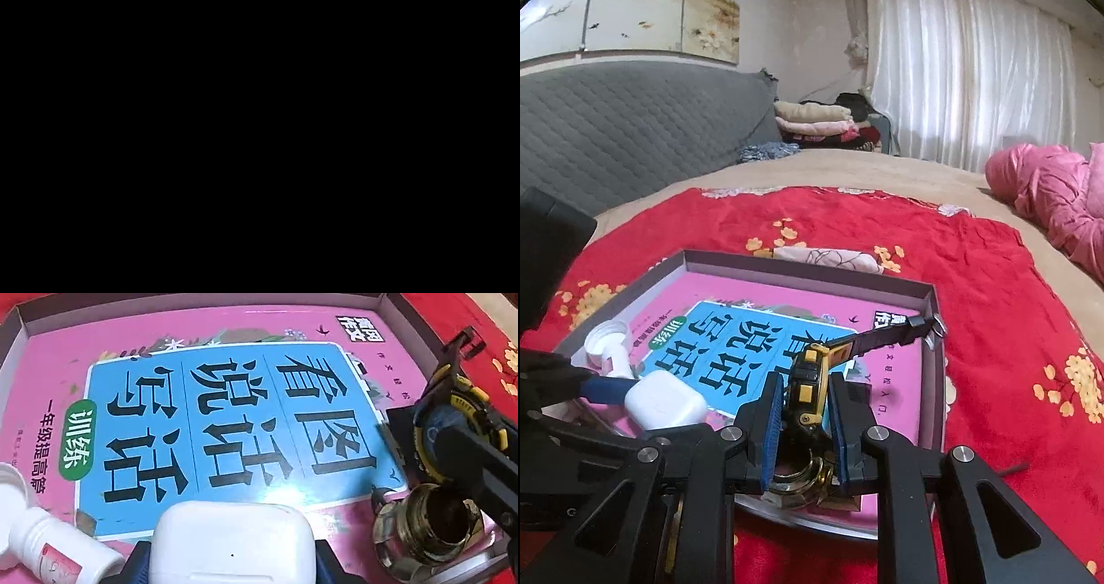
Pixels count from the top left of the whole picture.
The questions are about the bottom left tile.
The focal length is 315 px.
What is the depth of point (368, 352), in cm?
20.1
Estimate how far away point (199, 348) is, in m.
0.188
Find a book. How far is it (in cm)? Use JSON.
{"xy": [237, 416], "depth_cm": 16.3}
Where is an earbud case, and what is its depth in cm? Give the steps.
Position in the image: (232, 561)
Edges: (149, 559), (316, 565)
Size in the image = sqrt((316 - 149)^2 + (565 - 559)^2) = 167 px
Physical size: about 5.6 cm
Distance = focal length * physical size / size in the image = 315 * 5.6 / 167 = 10.6 cm
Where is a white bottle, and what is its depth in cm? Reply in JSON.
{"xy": [63, 543], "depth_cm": 10.2}
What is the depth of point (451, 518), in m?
0.104
